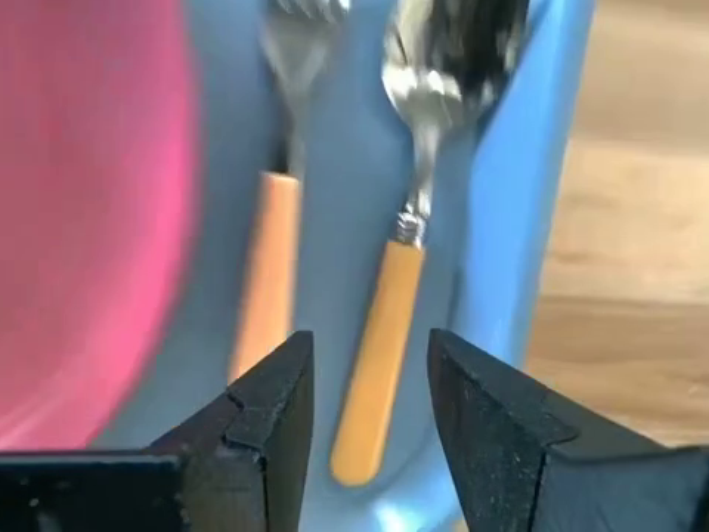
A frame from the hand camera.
<question>Distance of the spoon at pixel x=418, y=222 from the gripper fingertips? A rough figure will do.</question>
<answer>approx. 69 millimetres</answer>
<question>Looking at the image, how far left or right of the fingertips is the fork at pixel x=271, y=238? A rough figure will do.</question>
<answer>30 millimetres to the left</answer>
<question>How far to go forward till I'm level with the fork at pixel x=271, y=238? A rough figure will do.</question>
<answer>approx. 47 millimetres</answer>
